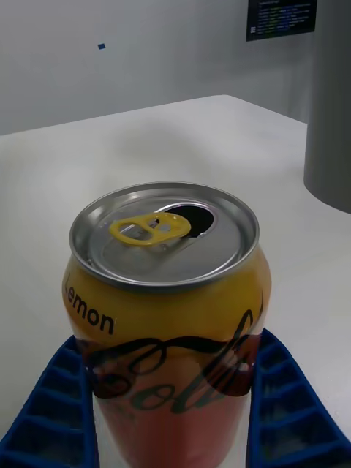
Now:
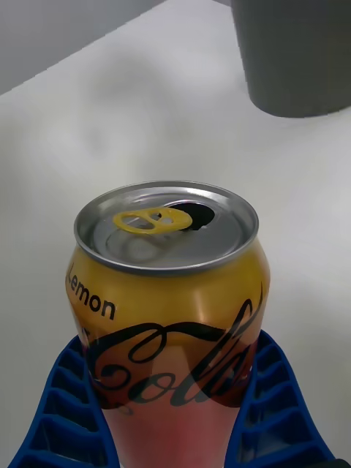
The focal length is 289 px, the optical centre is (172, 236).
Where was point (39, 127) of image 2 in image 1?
[48, 163]
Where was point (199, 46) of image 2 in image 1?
[245, 133]
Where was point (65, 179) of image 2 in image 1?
[58, 223]
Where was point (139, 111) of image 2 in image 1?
[170, 173]
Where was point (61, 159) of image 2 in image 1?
[61, 199]
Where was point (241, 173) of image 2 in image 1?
[312, 272]
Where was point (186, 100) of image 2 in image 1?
[229, 174]
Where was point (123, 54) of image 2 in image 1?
[161, 124]
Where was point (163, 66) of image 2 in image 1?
[203, 140]
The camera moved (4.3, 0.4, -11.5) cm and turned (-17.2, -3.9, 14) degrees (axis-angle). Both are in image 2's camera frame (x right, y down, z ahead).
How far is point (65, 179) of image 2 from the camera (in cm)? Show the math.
Match in image 1: (58, 223)
Lens distortion: small
With the camera's turn undone = (58, 223) rotated by (17.2, 3.9, -14) degrees = (65, 162)
Shift in y = 162 − 179 = -17 px
Pixels from centre = 162 − 236 = -74 px
Depth = (focal length × move down − pixels from centre × move ahead) ÷ shift = (289 × 0.4 − (-74) × (-11.5)) ÷ (-17) = (115.6 − 851) ÷ (-17) = -735.4 ÷ (-17) = 43.3 cm
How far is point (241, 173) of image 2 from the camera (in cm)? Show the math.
Match in image 1: (312, 272)
Lens distortion: small
With the camera's turn undone = (312, 272) rotated by (17.2, 3.9, -14) degrees = (335, 145)
Shift in x = 335 − 241 = 94 px
Pixels from centre = 335 − 172 = 163 px
Depth = (focal length × move right − pixels from centre × move ahead) ÷ shift = (289 × 4.3 − 163 × (-11.5)) ÷ 94 = (1242.7 − (-1874.5)) ÷ 94 = 3117.2 ÷ 94 = 33.2 cm
